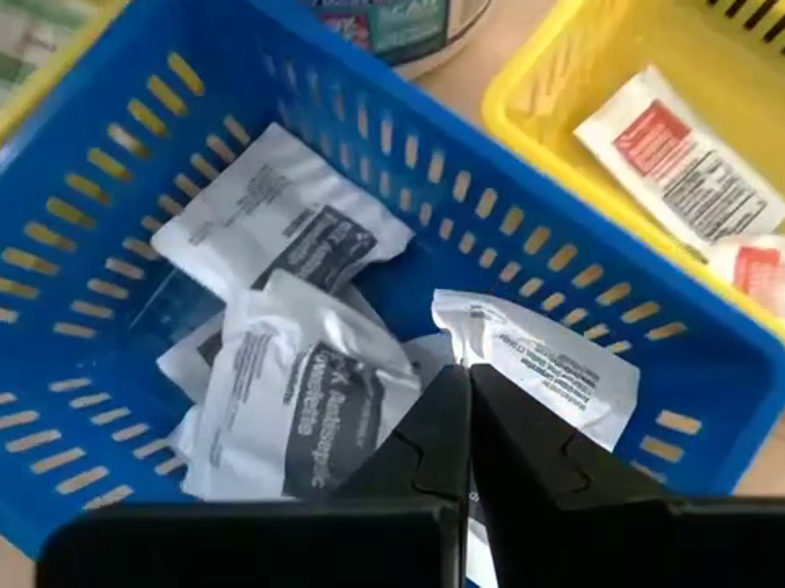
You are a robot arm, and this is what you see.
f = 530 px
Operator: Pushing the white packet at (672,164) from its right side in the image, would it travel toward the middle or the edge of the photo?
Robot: The middle
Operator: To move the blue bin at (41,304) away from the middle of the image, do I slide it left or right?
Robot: Left
